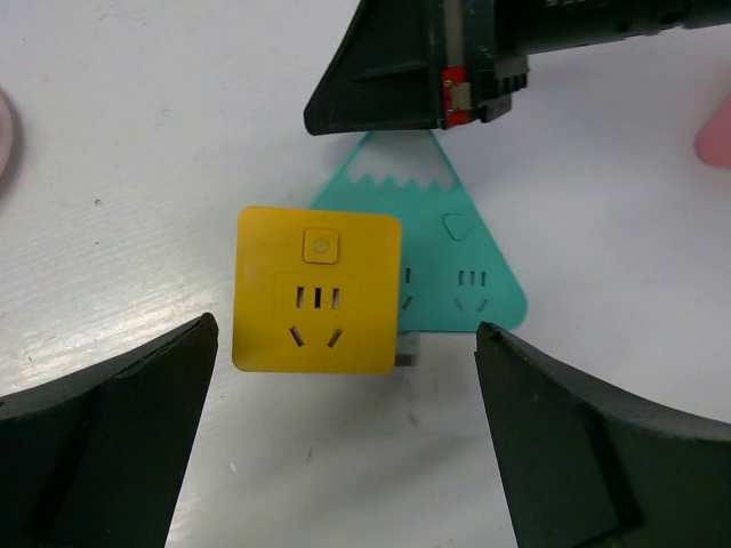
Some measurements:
the pink triangular socket at x=714, y=137 approach depth from the fingertips ... 0.190 metres
the teal triangular socket at x=460, y=284 or the yellow cube socket at x=315, y=299 nearest fingertips ... the yellow cube socket
left/right shift for the pink triangular socket at x=714, y=137 ... 0.245 metres to the right
